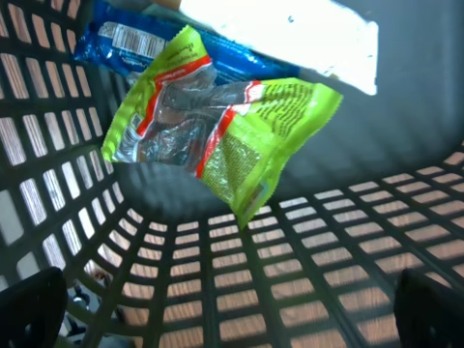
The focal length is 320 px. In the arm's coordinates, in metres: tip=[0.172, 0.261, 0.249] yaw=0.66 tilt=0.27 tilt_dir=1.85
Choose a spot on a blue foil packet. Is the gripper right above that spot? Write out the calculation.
Blue foil packet: at (125, 39)
Going straight down, the gripper lands at: (203, 166)
Gap right in the picture ~ -0.059 m
Gap up in the picture ~ 0.103 m
Picture right, in the arm's axes = (cos(yaw), sin(yaw)) = (cos(0.66), sin(0.66)) = (0.790, 0.613)
Picture up, in the arm's axes = (-sin(yaw), cos(yaw)) = (-0.613, 0.790)
Move = gap right * picture right + gap up * picture up = -0.059 * (0.790, 0.613) + 0.103 * (-0.613, 0.790) = (-0.110, 0.045) m
Goal = tip + move = (0.172, 0.261) + (-0.110, 0.045) = (0.062, 0.306) m
Length of the move = sqrt((-0.110)**2 + 0.045**2) = 0.119 m
Lined up (within 0.02 m)? 0.119 >= 0.02, so no
